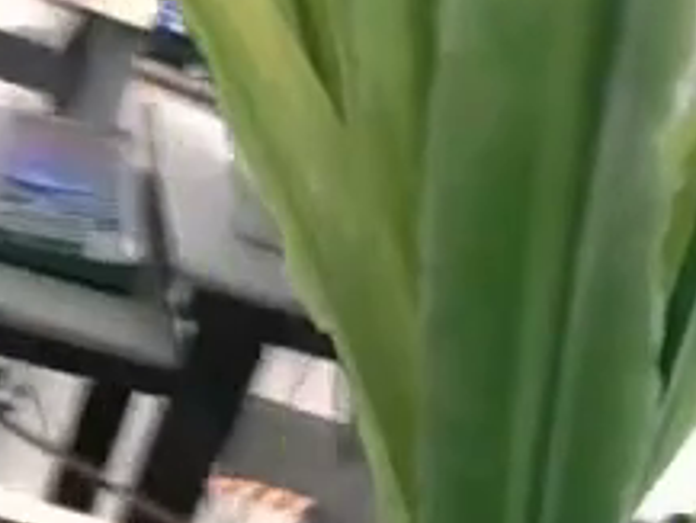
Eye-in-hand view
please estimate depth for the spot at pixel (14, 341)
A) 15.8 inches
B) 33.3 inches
B)
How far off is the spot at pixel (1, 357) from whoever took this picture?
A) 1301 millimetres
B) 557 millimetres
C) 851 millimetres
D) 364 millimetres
C)
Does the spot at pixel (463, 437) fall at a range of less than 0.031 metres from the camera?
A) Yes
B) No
B)
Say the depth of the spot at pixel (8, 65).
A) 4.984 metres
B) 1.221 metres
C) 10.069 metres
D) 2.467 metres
D)
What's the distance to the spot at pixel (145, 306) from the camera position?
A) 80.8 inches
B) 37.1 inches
B)
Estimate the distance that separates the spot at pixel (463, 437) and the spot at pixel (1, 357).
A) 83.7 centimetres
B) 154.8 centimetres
A)
